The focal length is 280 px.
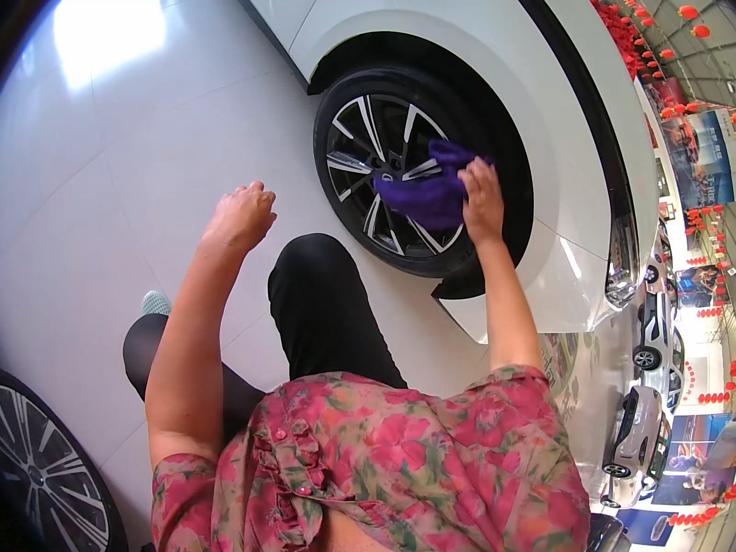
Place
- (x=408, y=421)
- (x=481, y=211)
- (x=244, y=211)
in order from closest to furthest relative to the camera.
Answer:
(x=408, y=421) → (x=244, y=211) → (x=481, y=211)

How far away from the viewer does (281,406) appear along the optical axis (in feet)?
0.982

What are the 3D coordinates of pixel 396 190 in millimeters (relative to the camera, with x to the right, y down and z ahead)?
(61, -191, 608)

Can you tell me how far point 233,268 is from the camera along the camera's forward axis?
0.904 ft

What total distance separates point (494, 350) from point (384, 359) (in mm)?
198

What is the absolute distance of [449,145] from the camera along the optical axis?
1.616 feet

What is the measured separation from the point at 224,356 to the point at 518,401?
730 mm

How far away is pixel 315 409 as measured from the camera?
11.33 inches

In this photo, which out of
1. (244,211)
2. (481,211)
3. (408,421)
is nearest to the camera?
(408,421)

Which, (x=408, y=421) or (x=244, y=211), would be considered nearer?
(x=408, y=421)

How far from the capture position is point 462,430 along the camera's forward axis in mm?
250

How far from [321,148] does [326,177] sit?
0.338 feet

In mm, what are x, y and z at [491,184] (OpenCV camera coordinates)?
(219, -167, 457)

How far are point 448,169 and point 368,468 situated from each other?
0.506m

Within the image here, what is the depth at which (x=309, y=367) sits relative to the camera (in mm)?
461

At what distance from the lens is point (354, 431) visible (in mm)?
243

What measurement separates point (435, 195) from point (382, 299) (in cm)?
59.6

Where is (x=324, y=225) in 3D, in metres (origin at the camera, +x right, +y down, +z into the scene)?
(-0.168, -0.191, 1.071)

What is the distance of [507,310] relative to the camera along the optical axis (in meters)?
0.410

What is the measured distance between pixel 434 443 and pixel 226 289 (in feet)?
0.818

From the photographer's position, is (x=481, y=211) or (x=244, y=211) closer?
(x=244, y=211)

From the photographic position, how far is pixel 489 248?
18.72 inches
